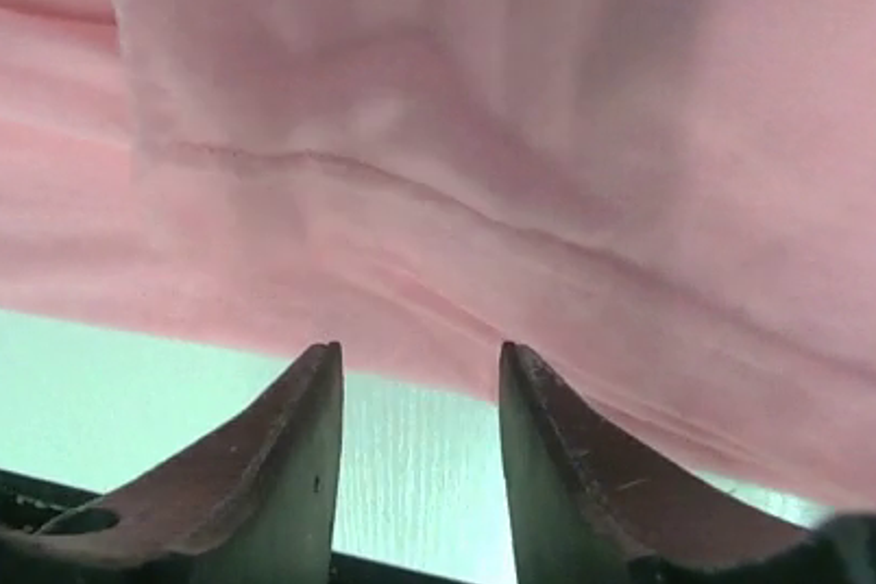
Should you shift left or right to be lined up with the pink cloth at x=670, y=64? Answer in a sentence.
To line up with the pink cloth at x=670, y=64, the gripper must shift right.

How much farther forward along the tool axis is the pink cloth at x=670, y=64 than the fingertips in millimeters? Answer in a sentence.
Projected onto the approach axis, the distance from the fingertips to the pink cloth at x=670, y=64 comes to 48 millimetres.

